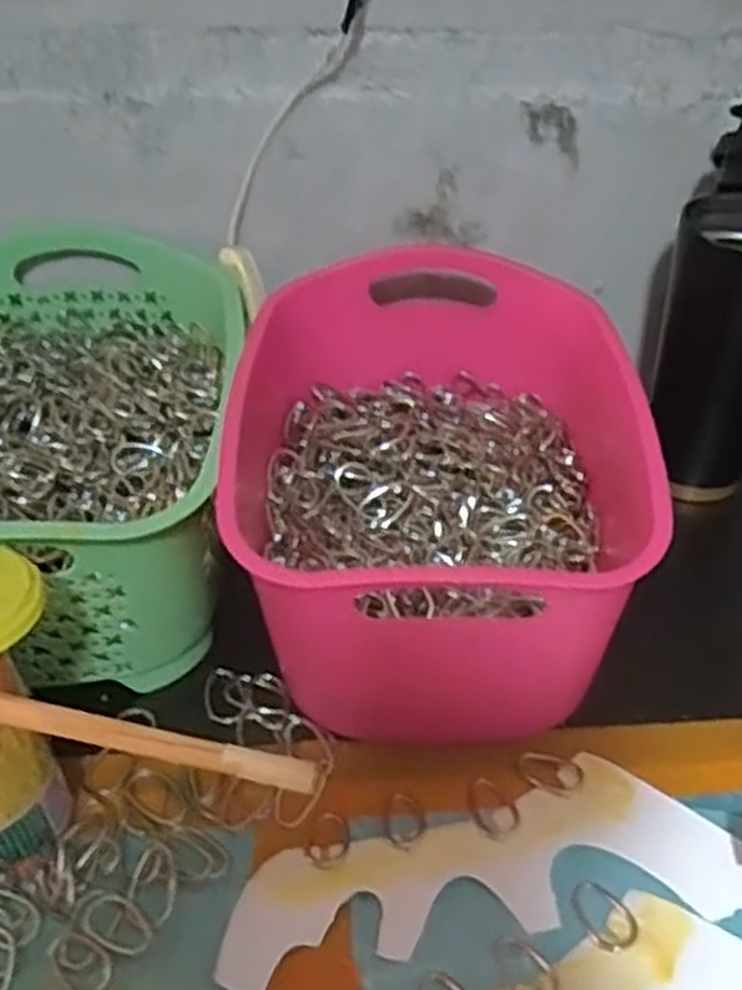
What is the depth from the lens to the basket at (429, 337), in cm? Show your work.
Edges: (445, 246), (445, 741)
Real size across the view: about 26.3 cm
Size in the image = 741 - 246 = 495 px
Focal length: about 940 px
Distance from the camera = focal length * real size / size in the image = 940 * 26.3 / 495 = 49.9 cm
